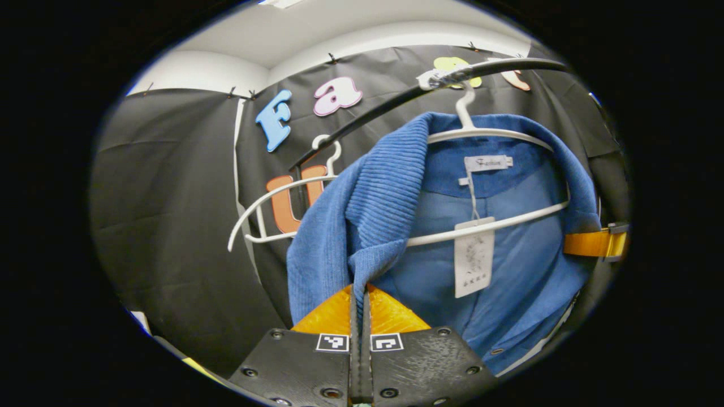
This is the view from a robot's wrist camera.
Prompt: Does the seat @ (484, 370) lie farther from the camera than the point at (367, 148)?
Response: The camera can't see the seat from here.

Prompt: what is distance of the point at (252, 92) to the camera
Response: 746 millimeters

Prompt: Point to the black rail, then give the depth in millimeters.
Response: (367, 117), 212 millimeters

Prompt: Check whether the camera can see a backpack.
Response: no

